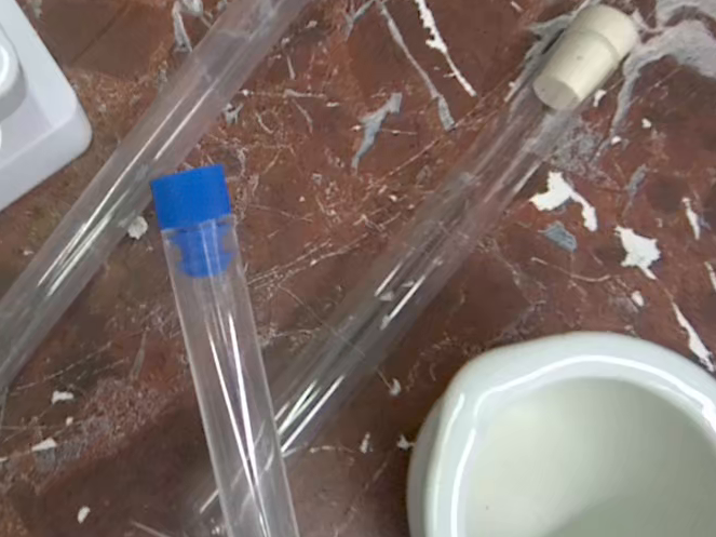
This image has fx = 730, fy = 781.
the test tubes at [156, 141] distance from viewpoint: 176mm.
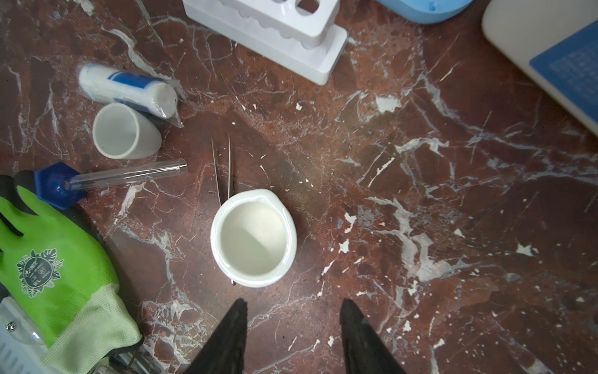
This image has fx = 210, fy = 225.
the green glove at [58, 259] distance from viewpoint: 213mm.
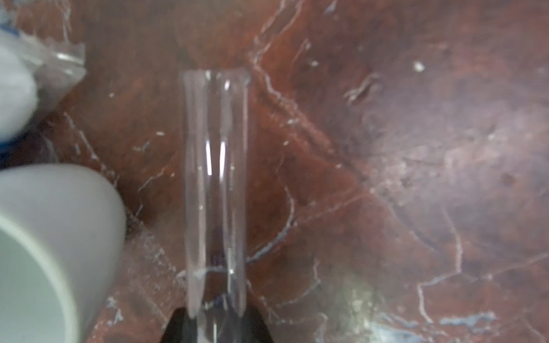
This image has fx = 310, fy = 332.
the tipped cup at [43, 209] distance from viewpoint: 56mm.
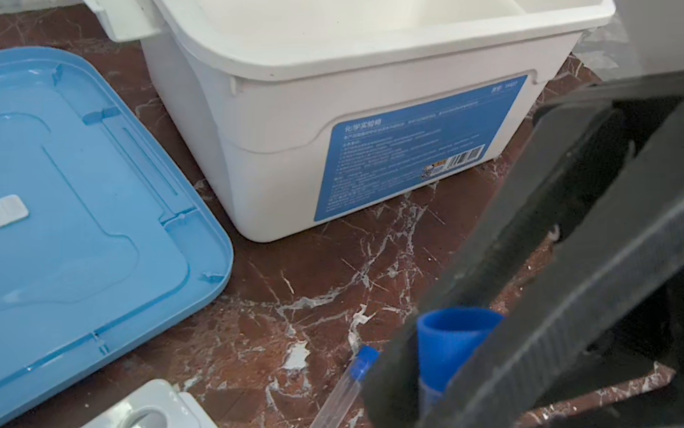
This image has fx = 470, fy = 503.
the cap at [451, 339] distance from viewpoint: 76mm.
